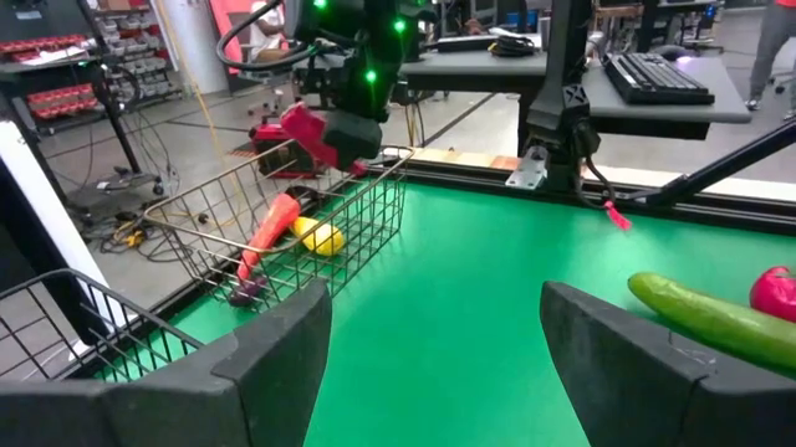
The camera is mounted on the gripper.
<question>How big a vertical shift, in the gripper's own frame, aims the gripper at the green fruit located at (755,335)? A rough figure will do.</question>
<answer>0.15m down.</answer>
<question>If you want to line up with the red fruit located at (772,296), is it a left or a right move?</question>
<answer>Right.</answer>
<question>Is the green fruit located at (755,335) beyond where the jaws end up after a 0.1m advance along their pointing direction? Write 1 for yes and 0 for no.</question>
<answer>1</answer>
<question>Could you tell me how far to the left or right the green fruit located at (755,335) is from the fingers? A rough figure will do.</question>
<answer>0.29m to the right.</answer>
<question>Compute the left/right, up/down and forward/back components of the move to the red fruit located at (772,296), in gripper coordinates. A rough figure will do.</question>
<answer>0.32m to the right, then 0.12m down, then 0.22m forward.</answer>
